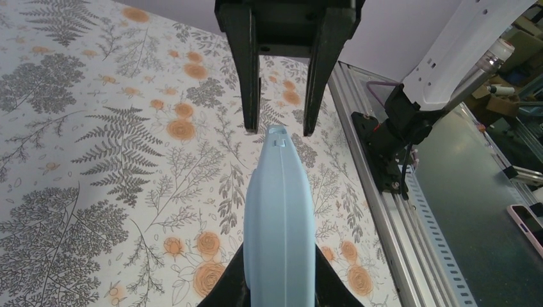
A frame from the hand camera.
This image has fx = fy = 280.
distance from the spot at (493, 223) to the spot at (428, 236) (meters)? 0.230 m
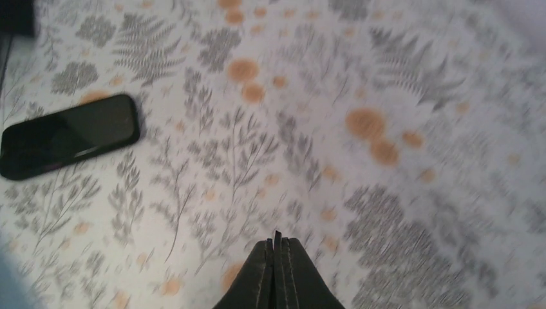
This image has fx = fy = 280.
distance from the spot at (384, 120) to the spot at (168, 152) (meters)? 0.258 m
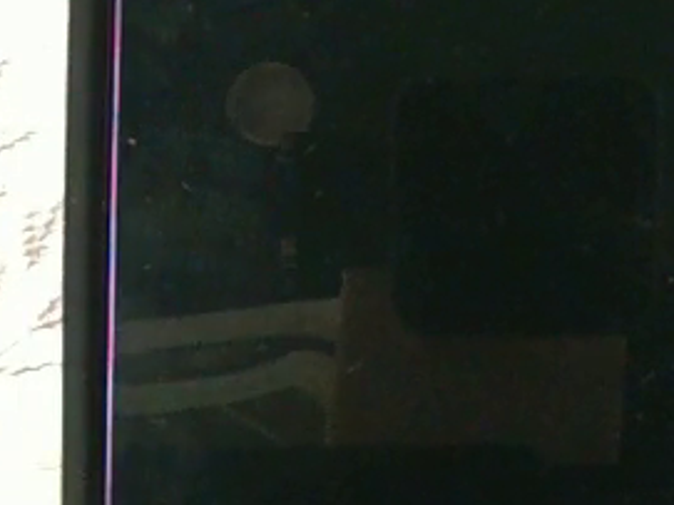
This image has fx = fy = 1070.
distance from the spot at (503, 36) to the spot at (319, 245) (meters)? 0.021 m
